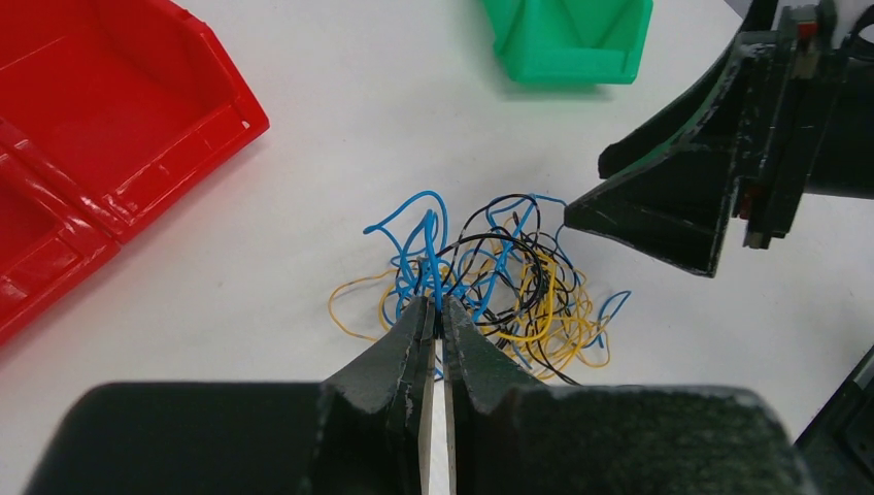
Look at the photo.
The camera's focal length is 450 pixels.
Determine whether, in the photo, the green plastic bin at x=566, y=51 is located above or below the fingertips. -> above
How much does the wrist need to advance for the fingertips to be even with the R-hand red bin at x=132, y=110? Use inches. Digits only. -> 7.6
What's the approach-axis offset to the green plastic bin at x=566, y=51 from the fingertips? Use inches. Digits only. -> 11.7
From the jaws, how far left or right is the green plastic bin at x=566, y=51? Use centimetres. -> right by 10.6
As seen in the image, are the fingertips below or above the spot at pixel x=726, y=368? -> above
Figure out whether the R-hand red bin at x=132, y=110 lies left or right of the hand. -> left
